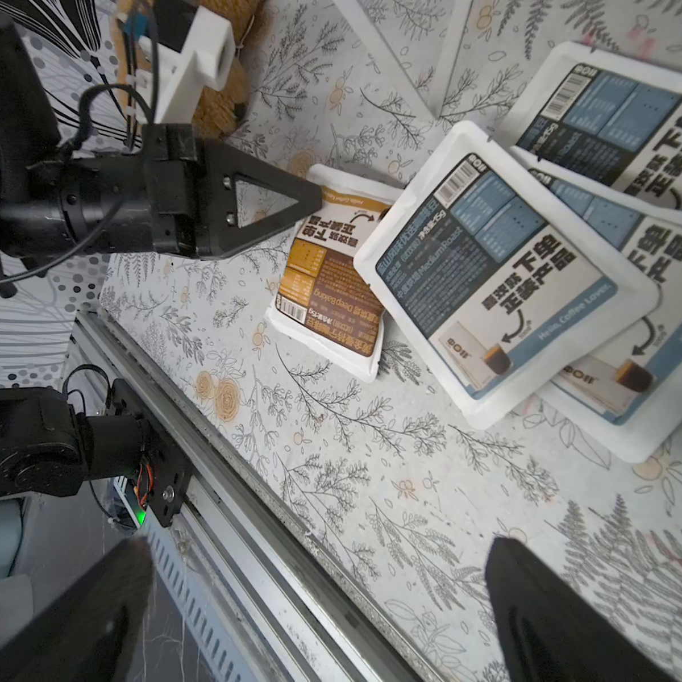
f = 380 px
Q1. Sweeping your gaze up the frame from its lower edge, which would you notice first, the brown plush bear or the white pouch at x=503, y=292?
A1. the white pouch

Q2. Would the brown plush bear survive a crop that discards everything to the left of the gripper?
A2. no

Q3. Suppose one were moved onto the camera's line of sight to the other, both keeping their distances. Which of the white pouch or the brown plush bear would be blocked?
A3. the brown plush bear

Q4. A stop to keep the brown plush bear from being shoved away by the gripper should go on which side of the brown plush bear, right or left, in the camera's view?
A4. left

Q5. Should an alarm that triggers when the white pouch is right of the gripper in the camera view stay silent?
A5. no

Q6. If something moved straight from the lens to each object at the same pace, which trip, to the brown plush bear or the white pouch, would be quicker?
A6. the white pouch

